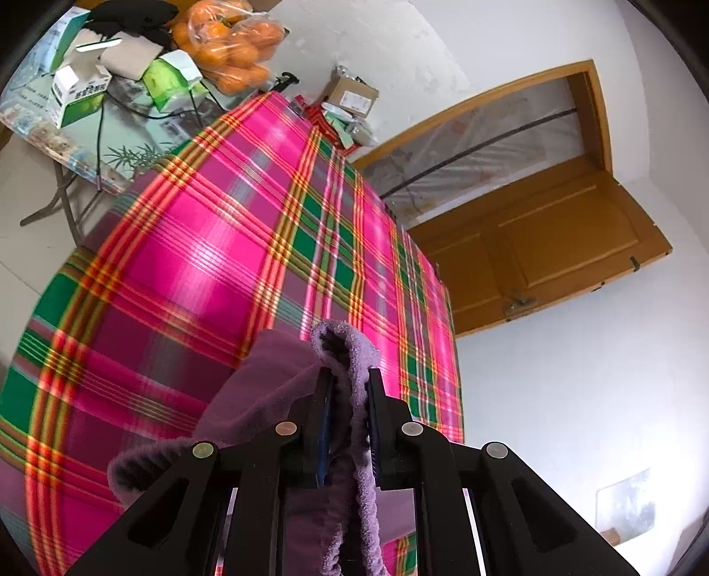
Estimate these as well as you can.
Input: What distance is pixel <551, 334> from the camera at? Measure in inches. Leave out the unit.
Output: 48
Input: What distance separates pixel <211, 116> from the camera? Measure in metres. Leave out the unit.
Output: 0.41
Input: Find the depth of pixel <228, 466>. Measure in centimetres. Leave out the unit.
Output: 7
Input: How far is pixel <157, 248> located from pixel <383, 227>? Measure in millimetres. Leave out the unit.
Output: 471
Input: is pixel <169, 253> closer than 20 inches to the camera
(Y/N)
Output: Y
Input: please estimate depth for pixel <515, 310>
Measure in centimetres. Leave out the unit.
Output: 120
